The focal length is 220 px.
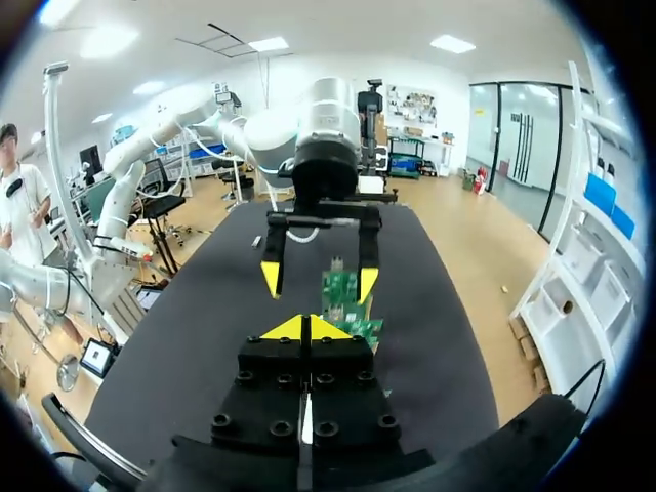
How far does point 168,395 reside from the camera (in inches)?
8.57

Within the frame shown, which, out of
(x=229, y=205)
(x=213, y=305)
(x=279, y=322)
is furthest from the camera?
(x=229, y=205)

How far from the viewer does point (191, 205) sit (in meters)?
2.954

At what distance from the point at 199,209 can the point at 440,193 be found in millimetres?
3567

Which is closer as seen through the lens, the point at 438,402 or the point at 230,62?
the point at 438,402

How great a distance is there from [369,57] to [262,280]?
4102 mm

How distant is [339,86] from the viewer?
0.972 ft

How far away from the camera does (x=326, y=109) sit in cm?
26.6

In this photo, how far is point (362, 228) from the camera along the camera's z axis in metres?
0.240

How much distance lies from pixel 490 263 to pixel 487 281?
27.5 cm

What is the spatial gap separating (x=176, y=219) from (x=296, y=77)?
303.6cm

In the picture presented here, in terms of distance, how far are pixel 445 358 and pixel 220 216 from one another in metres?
2.680

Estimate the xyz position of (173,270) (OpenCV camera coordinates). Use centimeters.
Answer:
(-120.7, 26.8, 156.2)

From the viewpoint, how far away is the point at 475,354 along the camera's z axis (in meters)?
0.258

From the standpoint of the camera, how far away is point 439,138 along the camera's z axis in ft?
10.992

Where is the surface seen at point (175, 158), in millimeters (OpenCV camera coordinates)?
(-2634, -1531, 3293)

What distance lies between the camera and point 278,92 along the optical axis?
10.285 ft

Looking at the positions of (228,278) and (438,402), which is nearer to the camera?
(438,402)

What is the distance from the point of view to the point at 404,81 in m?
2.879

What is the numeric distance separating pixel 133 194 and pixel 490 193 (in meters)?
4.664

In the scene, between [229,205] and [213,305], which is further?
[229,205]

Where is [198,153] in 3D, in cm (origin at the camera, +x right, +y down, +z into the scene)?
(-242.6, -179.1, 380.3)

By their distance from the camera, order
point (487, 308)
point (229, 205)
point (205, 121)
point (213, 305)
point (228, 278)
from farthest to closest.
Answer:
point (229, 205) > point (487, 308) > point (205, 121) > point (228, 278) > point (213, 305)
